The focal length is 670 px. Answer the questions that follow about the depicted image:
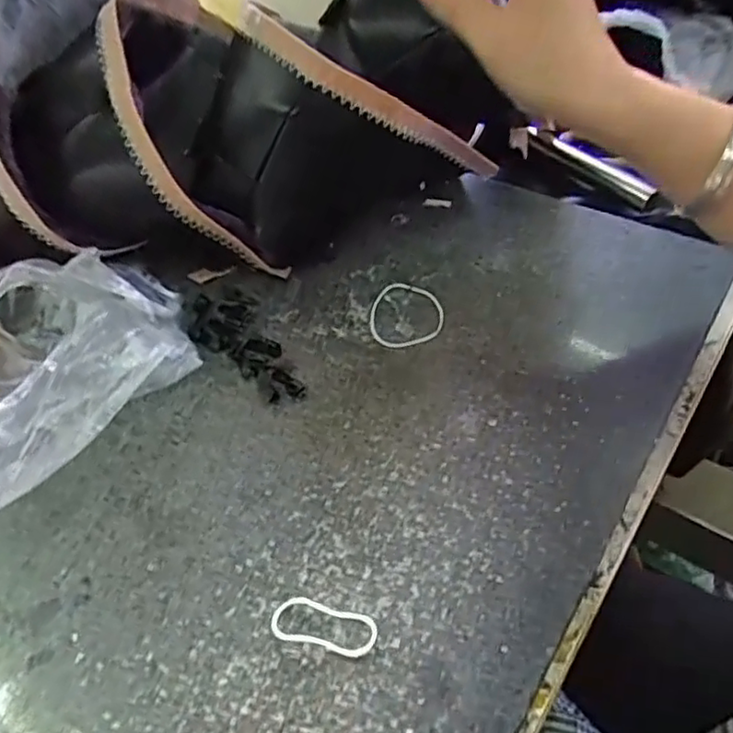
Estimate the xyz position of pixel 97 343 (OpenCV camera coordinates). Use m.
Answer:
(-0.169, -0.015, 0.417)

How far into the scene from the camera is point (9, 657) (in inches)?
12.75

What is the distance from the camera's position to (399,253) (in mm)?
490

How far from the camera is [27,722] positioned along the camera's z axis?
30.4 centimetres

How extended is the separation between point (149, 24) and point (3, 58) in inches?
3.82

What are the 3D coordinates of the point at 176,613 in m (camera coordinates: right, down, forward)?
(-0.094, 0.123, 0.330)

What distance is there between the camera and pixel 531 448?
1.225 feet

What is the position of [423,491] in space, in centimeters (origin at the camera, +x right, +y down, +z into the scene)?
(3.1, 6.8, 36.2)

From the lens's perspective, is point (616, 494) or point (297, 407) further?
point (297, 407)

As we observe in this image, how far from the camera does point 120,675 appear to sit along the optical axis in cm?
31.3

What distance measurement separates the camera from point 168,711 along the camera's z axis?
11.85 inches

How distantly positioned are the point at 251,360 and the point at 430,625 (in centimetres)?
20.1

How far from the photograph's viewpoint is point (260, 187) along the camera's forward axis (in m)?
0.454

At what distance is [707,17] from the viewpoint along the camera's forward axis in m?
0.644

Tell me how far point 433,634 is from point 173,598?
0.131 metres

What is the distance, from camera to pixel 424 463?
373mm

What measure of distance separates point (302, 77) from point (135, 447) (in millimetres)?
248

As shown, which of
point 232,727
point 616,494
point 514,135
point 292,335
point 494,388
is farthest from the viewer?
point 514,135

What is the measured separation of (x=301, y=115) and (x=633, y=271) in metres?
0.249

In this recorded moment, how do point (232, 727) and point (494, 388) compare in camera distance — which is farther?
point (494, 388)

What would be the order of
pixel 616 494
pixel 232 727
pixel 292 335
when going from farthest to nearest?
pixel 292 335, pixel 616 494, pixel 232 727

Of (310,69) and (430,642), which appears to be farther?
(310,69)

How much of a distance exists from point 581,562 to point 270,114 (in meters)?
0.325
